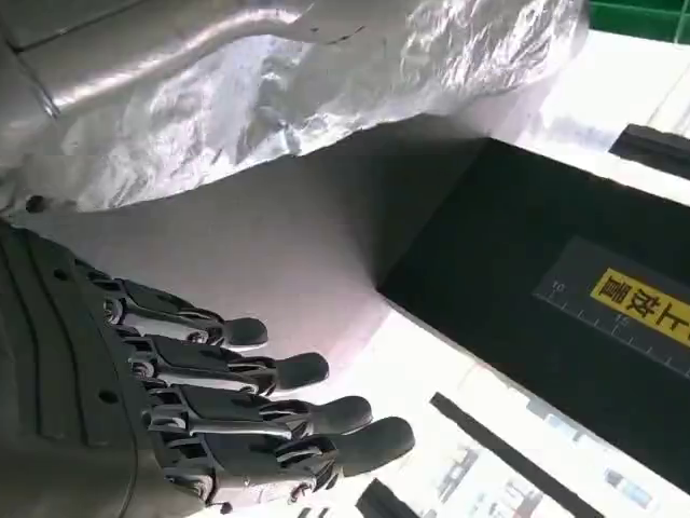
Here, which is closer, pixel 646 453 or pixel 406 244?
pixel 646 453

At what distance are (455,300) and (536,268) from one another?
58 millimetres

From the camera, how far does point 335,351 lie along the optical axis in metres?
0.36

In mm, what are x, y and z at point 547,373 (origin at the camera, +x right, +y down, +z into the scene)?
(123, 70, 293)

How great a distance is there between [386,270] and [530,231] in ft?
0.34

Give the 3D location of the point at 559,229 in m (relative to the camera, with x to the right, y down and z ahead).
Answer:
(0.147, -0.021, 0.333)

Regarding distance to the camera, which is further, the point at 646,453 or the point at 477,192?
the point at 477,192

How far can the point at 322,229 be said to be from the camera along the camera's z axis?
0.27 meters

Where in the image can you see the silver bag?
[306, 87]

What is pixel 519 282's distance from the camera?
1.070ft

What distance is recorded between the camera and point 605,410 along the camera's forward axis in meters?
0.27

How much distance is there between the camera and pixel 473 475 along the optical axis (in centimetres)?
240.6

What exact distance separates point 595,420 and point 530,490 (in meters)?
2.37

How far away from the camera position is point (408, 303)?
353mm

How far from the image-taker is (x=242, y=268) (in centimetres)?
22.7

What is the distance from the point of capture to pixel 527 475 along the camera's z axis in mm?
2295

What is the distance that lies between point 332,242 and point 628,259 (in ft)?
0.62
